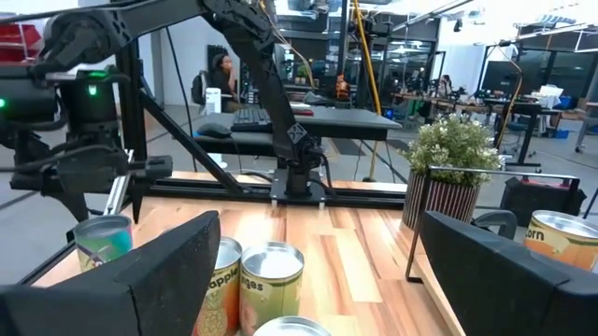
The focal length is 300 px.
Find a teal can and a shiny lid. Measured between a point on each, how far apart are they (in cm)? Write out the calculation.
Teal can: at (103, 232), depth ≈ 38.2 cm
Shiny lid: at (273, 259), depth ≈ 32.3 cm
Gap across the image ≈ 22.2 cm
Depth gap = 38.2 - 32.3 = 5.9 cm
Total distance = √(gap across the image² + depth gap²) = √(22.2² + 5.9²) = 23.0 cm
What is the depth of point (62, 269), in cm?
43.1
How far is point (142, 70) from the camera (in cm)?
61.3
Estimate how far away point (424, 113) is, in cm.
448.6
